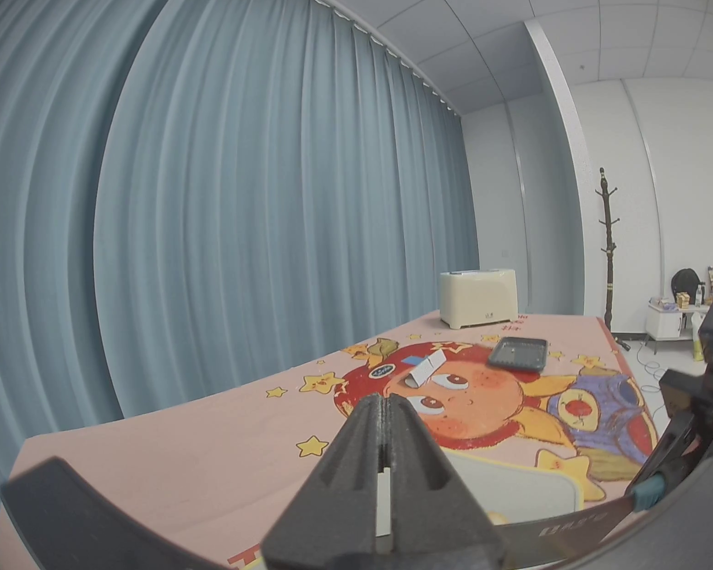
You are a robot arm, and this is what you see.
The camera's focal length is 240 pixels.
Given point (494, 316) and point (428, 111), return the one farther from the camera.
Point (428, 111)

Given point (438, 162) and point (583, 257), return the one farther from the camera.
Point (438, 162)

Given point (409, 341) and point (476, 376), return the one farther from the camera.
Point (409, 341)

